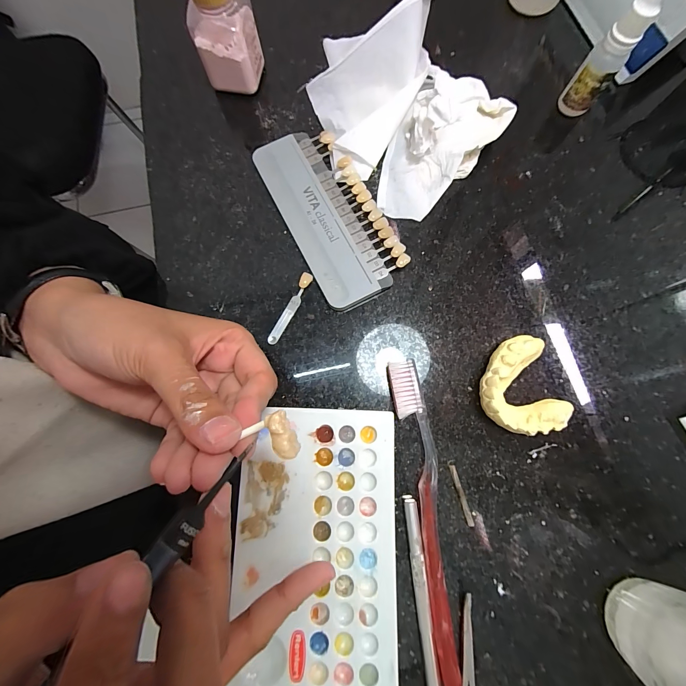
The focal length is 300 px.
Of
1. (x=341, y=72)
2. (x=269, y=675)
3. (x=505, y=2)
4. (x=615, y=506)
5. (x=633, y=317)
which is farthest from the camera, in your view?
(x=505, y=2)

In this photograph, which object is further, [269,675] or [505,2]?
[505,2]

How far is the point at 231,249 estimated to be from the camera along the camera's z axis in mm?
231

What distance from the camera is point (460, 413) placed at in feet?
0.67

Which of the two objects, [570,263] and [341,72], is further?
[341,72]

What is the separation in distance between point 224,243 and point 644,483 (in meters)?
0.33

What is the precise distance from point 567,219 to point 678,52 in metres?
0.17

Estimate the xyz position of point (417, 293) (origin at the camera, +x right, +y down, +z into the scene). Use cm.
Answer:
(5.4, -3.6, 22.2)

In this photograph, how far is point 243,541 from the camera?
0.18 m

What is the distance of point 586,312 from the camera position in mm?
217

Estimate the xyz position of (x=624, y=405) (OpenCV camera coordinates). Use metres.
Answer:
(0.187, 0.042, 0.202)

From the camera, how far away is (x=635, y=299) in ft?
0.72

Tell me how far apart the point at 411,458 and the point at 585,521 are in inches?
4.40

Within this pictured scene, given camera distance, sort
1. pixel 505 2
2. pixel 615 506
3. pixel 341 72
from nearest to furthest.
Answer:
pixel 615 506 → pixel 341 72 → pixel 505 2

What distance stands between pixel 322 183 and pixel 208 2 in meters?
0.14

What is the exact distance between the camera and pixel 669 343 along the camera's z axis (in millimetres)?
212

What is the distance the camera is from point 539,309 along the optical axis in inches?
8.56

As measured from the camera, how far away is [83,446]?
192mm

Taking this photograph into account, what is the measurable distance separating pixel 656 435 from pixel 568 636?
0.435 ft

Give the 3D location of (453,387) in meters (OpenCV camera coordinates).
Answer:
(0.075, 0.030, 0.207)

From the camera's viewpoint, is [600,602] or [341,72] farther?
[341,72]

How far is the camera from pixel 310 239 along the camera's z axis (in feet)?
0.74

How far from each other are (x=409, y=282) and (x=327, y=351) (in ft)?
0.26
